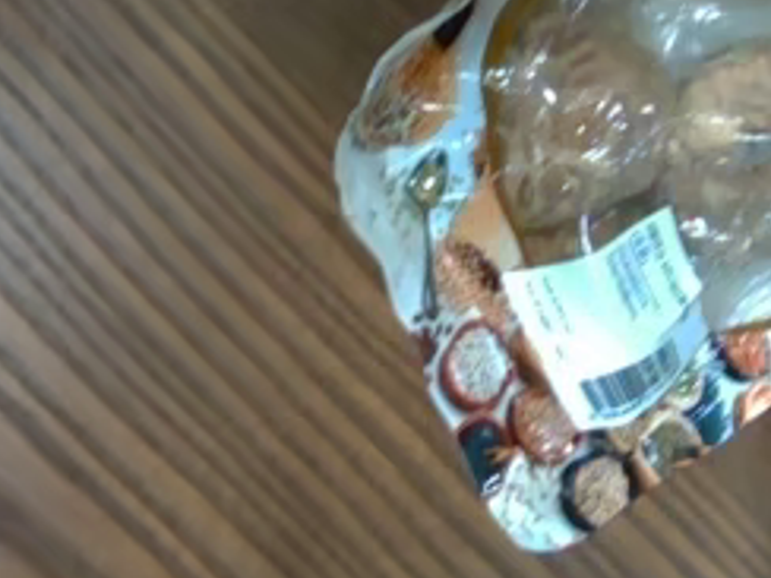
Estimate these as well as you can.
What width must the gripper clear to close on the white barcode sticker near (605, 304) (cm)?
3.6
